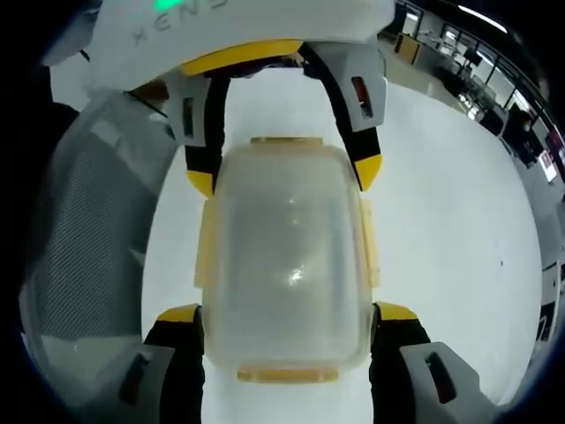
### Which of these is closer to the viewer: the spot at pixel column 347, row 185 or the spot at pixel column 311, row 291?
Should be the spot at pixel column 311, row 291.

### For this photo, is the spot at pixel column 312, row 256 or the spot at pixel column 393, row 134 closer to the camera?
Looks like the spot at pixel column 312, row 256.

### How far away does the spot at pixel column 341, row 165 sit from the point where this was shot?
It's 0.172 m away.

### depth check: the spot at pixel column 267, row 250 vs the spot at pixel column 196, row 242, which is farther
The spot at pixel column 196, row 242 lies farther out.

